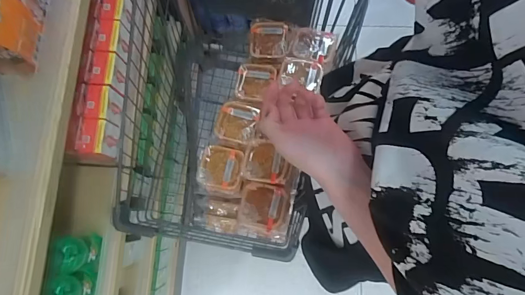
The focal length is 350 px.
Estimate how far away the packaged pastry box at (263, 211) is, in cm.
74.9
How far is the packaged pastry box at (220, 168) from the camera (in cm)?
79.2
